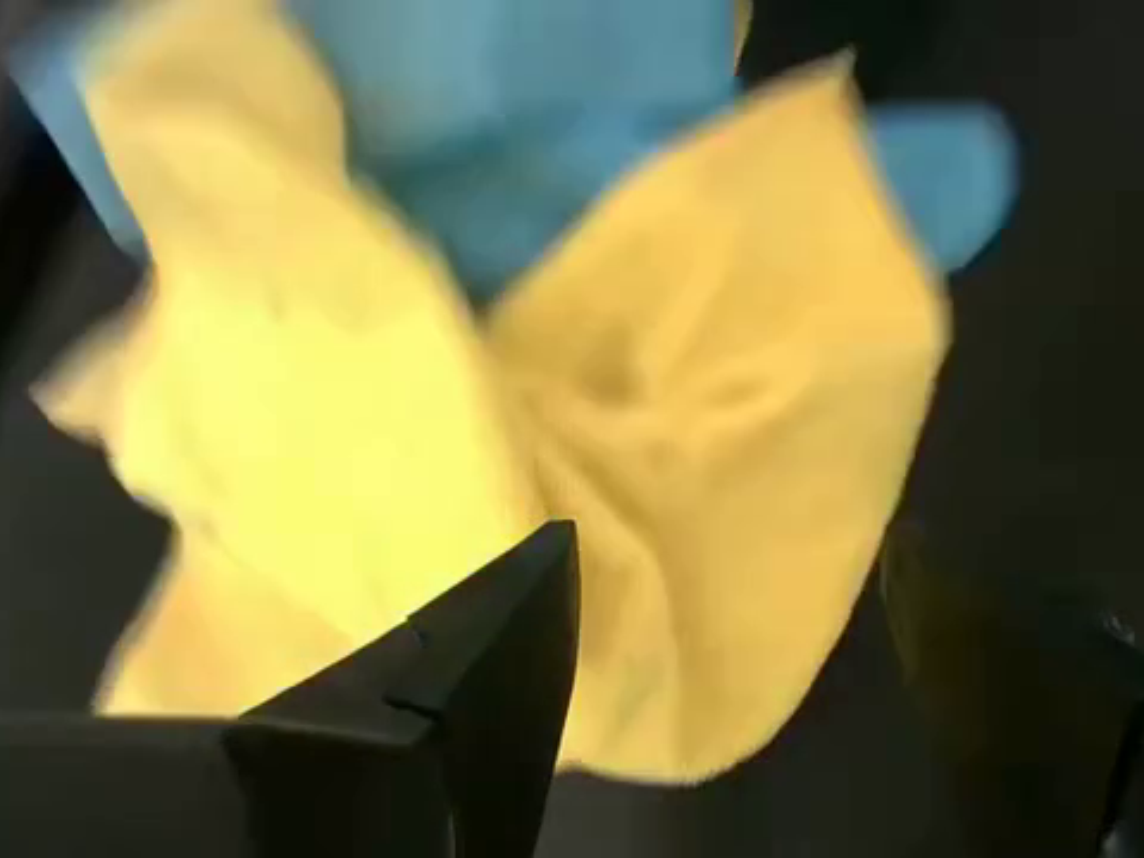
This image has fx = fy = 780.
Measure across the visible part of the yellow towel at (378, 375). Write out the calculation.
True span ≈ 26.9 cm
Endpoints: (89, 338), (911, 445)
Apparent span = √((911 − 89)² + (445 − 338)²) = 829 px
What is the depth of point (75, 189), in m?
0.267
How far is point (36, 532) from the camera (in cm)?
24.9
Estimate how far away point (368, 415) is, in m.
0.189
